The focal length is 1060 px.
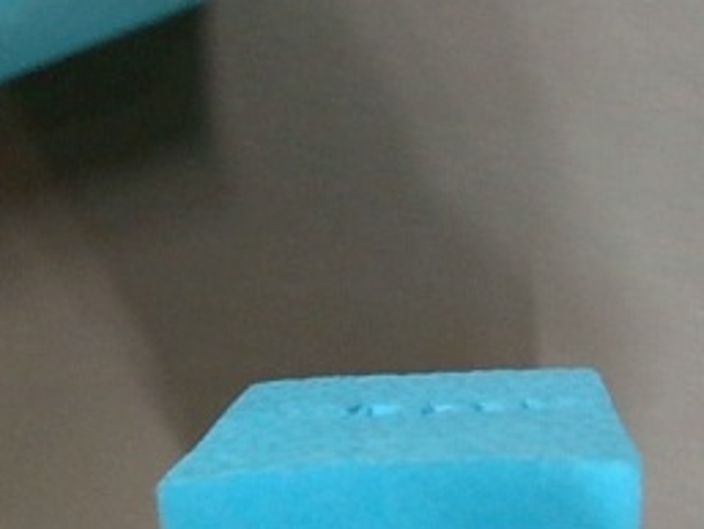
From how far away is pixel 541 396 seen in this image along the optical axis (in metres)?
0.15

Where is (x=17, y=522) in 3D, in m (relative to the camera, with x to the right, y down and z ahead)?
(-0.070, 0.054, 0.239)

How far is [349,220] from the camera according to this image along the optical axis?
0.21 m

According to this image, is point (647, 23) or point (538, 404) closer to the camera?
point (538, 404)

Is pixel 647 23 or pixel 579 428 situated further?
pixel 647 23

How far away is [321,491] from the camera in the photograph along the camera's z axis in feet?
0.42

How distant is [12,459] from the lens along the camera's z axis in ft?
0.78

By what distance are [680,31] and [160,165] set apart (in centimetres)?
10.7

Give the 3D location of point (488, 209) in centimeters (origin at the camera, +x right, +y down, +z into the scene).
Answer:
(2.7, -1.1, 20.6)

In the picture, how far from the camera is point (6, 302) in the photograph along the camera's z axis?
0.761ft

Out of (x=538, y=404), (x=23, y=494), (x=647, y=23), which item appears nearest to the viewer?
(x=538, y=404)

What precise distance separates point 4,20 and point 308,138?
0.06 metres

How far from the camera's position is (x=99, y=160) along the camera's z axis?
8.77 inches

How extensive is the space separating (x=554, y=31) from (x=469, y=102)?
2.1 centimetres

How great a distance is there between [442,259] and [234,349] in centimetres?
4.7

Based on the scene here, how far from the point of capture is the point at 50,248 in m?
0.23

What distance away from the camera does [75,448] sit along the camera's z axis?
9.20 inches

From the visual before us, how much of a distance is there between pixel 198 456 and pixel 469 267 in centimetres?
8.5

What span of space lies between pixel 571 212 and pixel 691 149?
2.6cm

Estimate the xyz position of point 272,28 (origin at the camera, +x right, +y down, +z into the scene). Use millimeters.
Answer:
(-15, -47, 210)

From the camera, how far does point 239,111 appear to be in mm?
215

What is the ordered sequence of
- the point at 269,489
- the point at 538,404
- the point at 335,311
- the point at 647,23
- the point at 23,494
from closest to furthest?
the point at 269,489 < the point at 538,404 < the point at 647,23 < the point at 335,311 < the point at 23,494
